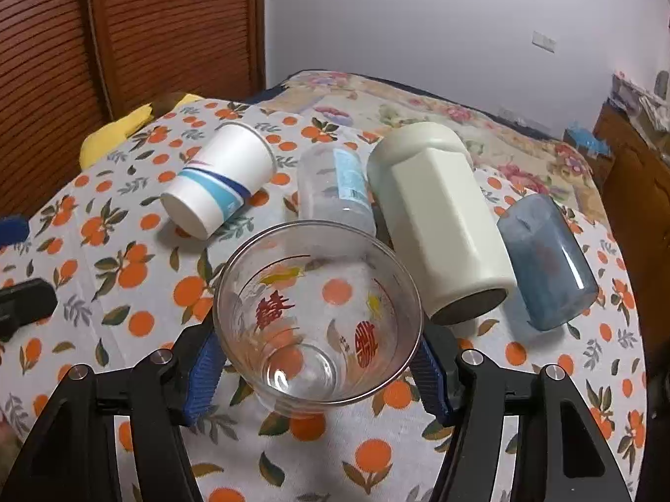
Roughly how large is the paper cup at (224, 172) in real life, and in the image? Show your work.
Physical size ≈ 9.8 cm
Edge pixels: (175, 222), (261, 136)
Apparent size = sqrt((261 - 175)^2 + (222 - 136)^2) = 122 px
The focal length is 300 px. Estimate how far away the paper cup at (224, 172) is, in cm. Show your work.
Depth = focal length * physical size / apparent size = 300 * 9.8 / 122 = 24.1 cm
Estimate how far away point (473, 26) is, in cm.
144.7
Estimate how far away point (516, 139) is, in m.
1.026
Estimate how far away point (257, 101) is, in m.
1.014
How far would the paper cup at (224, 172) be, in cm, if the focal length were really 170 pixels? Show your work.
Depth = focal length * physical size / apparent size = 170 * 9.8 / 122 = 13.7 cm
